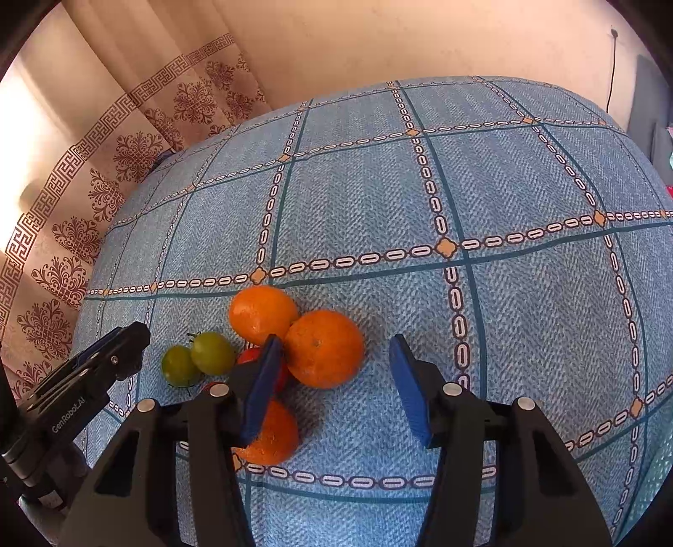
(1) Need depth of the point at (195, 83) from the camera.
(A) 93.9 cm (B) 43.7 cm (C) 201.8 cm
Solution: (B) 43.7 cm
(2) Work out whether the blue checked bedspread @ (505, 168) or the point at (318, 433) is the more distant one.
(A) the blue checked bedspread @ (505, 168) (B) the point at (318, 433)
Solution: (A) the blue checked bedspread @ (505, 168)
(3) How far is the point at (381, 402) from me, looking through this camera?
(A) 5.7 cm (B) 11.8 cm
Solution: (B) 11.8 cm
